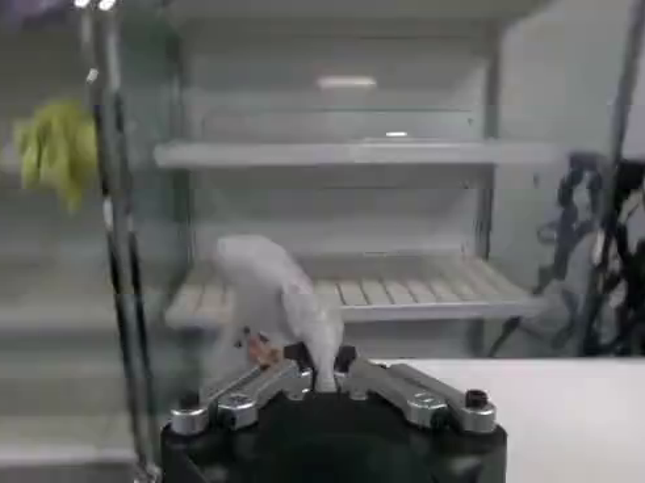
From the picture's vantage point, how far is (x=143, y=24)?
35.52 inches

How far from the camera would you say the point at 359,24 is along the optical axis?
1248 mm

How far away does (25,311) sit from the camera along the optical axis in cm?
91.6

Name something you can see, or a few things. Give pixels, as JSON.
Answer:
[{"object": "cloth", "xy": [267, 281]}]

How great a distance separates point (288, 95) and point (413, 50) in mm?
388

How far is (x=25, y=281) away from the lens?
1082 mm

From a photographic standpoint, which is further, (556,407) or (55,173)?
(55,173)

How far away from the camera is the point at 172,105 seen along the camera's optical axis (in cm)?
116.9

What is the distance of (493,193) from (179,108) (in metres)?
0.954

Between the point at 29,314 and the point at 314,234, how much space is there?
0.786 meters

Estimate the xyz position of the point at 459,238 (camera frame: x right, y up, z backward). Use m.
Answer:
(0.433, 0.010, -1.415)

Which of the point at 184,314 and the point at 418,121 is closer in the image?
the point at 184,314

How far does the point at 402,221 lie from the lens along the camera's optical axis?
1.384 meters

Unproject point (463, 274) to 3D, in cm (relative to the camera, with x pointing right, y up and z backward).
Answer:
(39.1, -9.4, -124.1)

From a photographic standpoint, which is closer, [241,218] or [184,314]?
[184,314]

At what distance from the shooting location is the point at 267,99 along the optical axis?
4.134 ft

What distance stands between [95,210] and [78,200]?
35.7 cm

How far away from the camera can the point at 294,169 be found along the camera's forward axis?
4.267ft
